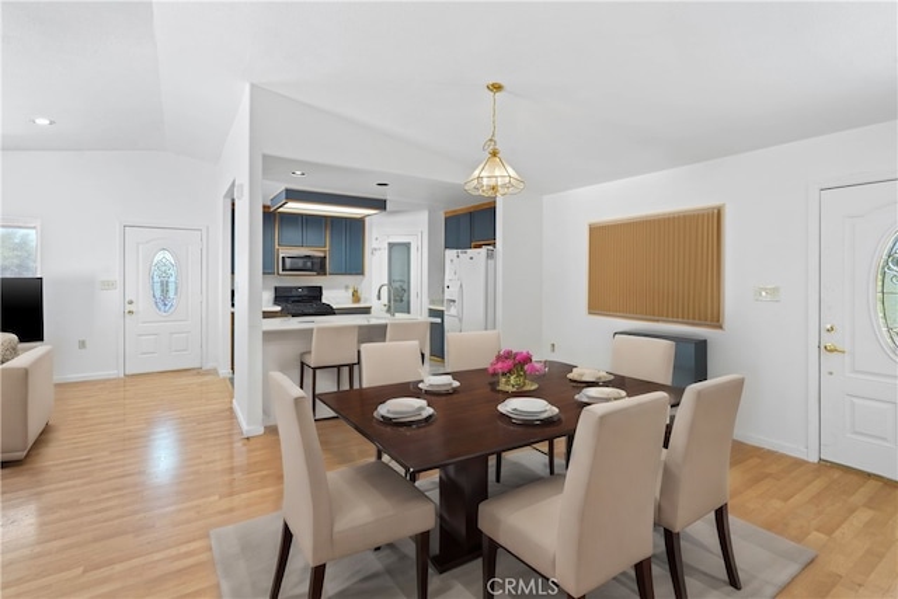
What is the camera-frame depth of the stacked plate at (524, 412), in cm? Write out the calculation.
Opposite edges: (497, 410), (559, 410)
True size across the view ≈ 26.9 cm
Size in the image = 559 − 497 = 62 px
Focal length ≈ 460 px
Depth = focal length × true size / size in the image = 460 × 26.9 / 62 = 199.6 cm
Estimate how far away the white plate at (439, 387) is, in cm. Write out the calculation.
Opposite edges: (418, 387), (460, 385)
True size across the view ≈ 22.1 cm
Size in the image = √((460 − 418)² + (387 − 385)²) = 42 px
Depth = focal length × true size / size in the image = 460 × 22.1 / 42 = 242.0 cm
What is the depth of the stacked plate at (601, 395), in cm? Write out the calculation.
Opposite edges: (574, 398), (625, 391)
True size across the view ≈ 25.1 cm
Size in the image = √((625 − 574)² + (398 − 391)²) = 51 px
Depth = focal length × true size / size in the image = 460 × 25.1 / 51 = 226.4 cm
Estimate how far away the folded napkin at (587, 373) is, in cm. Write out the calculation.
Opposite edges: (569, 372), (605, 376)
True size across the view ≈ 20.7 cm
Size in the image = √((605 − 569)² + (376 − 372)²) = 36 px
Depth = focal length × true size / size in the image = 460 × 20.7 / 36 = 264.5 cm
